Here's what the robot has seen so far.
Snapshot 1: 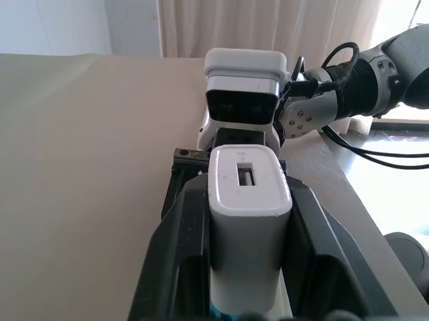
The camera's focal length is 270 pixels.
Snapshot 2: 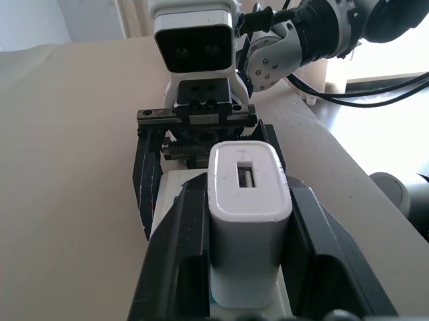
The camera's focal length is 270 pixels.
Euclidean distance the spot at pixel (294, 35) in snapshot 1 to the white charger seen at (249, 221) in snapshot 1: 1.48 m
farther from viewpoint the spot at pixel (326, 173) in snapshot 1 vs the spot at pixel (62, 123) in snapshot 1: the spot at pixel (62, 123) in snapshot 1
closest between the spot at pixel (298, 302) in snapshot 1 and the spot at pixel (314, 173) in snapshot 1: the spot at pixel (298, 302) in snapshot 1
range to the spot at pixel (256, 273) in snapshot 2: 0.08 m
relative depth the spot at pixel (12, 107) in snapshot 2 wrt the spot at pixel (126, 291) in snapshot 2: 0.19 m
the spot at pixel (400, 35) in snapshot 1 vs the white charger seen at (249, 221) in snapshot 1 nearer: the white charger seen at (249, 221) in snapshot 1
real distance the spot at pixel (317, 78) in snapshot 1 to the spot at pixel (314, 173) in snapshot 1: 0.09 m
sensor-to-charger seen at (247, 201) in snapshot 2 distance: 0.07 m
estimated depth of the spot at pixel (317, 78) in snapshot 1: 0.26 m
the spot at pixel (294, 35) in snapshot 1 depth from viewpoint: 1.34 m
